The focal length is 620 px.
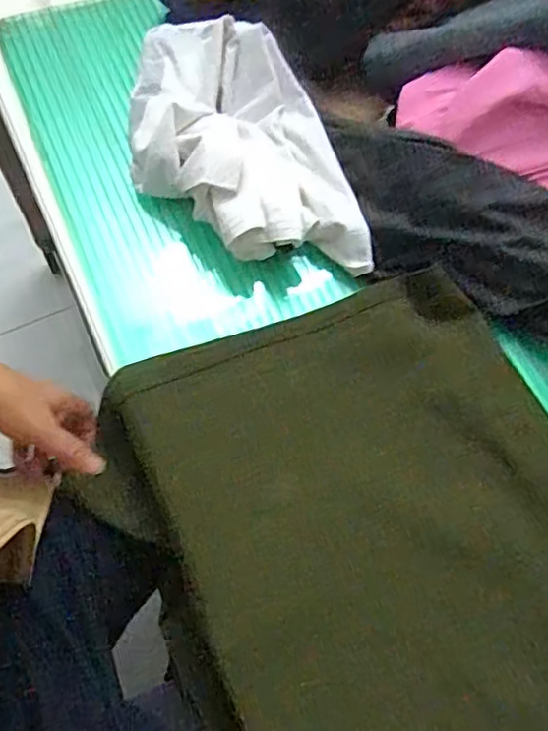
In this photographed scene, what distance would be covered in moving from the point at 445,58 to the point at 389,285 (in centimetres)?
20.7

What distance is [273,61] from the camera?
1.917 ft

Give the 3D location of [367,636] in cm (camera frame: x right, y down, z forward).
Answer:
(7.3, 21.6, 50.1)

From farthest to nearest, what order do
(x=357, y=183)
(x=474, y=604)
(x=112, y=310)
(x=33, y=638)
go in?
(x=112, y=310) → (x=357, y=183) → (x=474, y=604) → (x=33, y=638)

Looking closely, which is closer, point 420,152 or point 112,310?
point 420,152

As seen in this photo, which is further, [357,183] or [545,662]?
[357,183]

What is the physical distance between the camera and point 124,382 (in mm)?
505

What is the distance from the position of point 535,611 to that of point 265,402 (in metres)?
0.261

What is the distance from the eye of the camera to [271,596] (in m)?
0.511

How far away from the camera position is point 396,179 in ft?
1.752

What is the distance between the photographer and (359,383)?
539 millimetres

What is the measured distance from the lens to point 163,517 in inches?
20.37

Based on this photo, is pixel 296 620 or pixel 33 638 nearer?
pixel 33 638

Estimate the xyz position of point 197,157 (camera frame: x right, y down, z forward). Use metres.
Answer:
(-0.067, -0.178, 0.521)

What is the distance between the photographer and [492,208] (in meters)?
0.521

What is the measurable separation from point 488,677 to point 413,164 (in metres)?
0.408

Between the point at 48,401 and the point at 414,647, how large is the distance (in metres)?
0.344

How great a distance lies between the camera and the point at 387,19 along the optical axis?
603 millimetres

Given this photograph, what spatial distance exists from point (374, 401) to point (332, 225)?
0.516 feet

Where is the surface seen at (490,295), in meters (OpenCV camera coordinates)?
(0.182, -0.060, 0.535)

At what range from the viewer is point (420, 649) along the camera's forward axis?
0.492 metres

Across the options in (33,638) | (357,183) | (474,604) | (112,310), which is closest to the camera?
(33,638)

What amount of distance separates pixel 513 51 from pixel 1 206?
3.430ft
